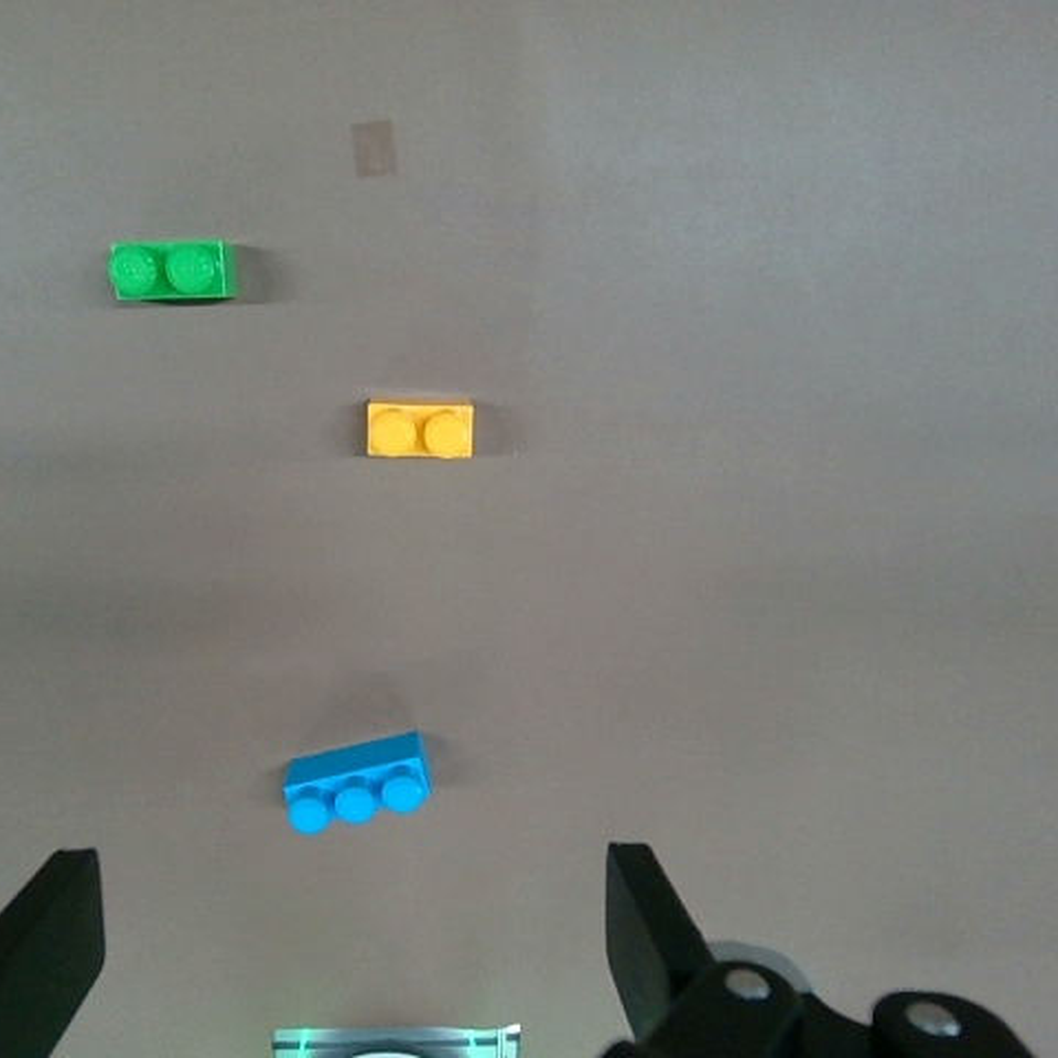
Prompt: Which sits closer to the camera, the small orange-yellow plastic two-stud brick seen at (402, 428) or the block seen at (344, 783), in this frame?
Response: the small orange-yellow plastic two-stud brick

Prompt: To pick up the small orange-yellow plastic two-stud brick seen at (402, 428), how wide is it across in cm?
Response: 3 centimeters

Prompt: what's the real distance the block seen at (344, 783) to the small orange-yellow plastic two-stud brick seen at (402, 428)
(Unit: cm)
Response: 24 centimeters

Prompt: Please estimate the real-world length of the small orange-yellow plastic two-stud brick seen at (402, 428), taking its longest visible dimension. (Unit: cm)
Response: 6 centimeters

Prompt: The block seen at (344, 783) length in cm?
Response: 10 centimeters

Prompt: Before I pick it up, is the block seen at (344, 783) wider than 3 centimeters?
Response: yes

